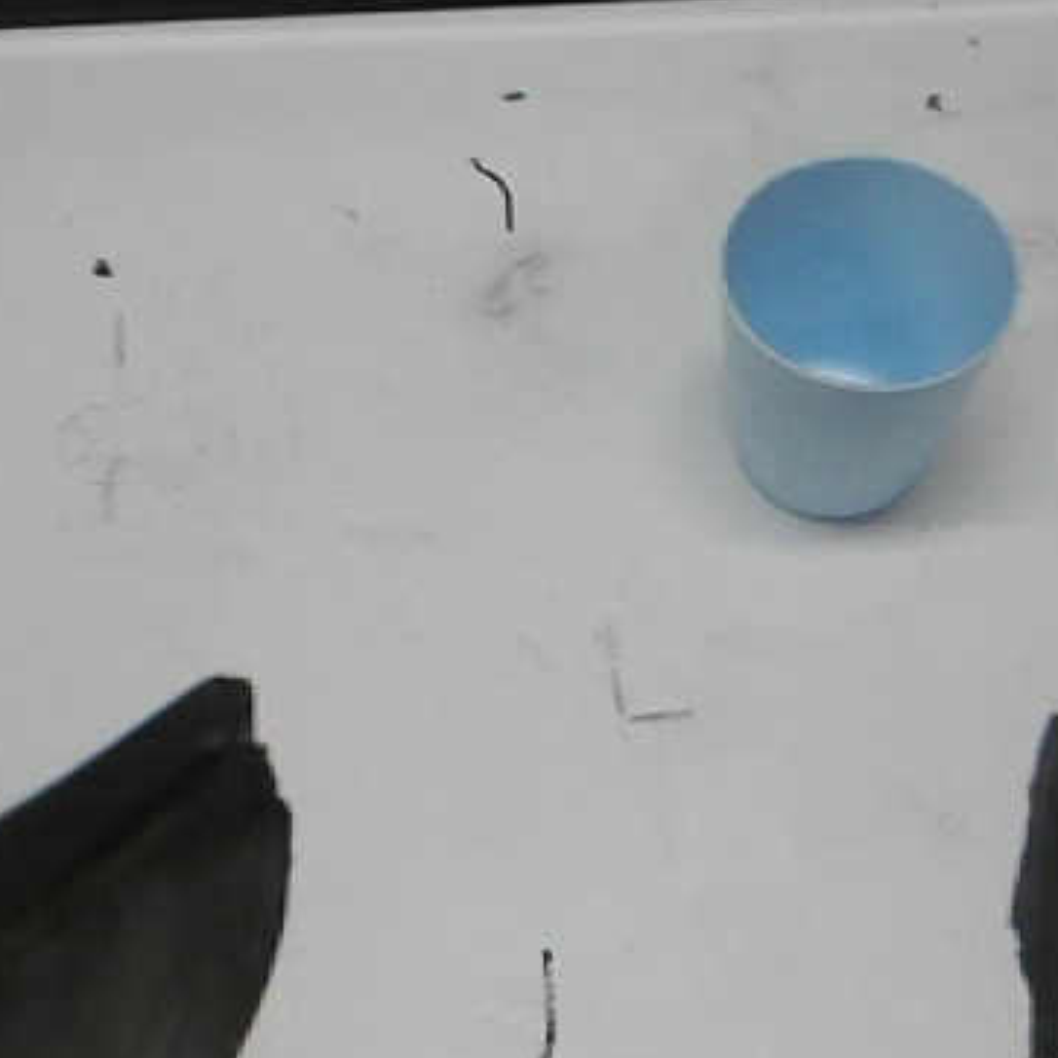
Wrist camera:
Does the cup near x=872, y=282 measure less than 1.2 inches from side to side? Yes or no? no
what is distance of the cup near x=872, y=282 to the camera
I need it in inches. 15.9
